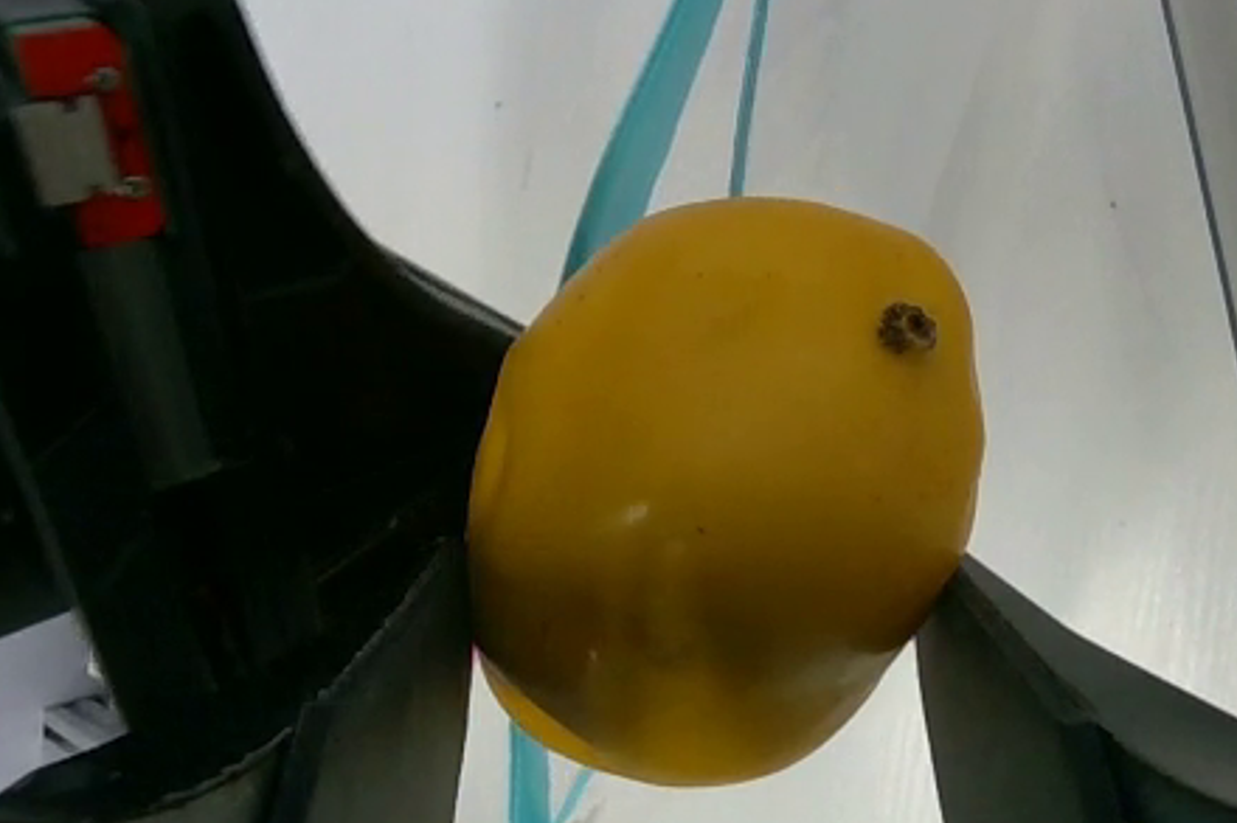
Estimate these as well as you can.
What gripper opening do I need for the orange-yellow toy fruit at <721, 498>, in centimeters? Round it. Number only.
6
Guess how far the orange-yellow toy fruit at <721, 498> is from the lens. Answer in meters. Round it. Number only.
0.11
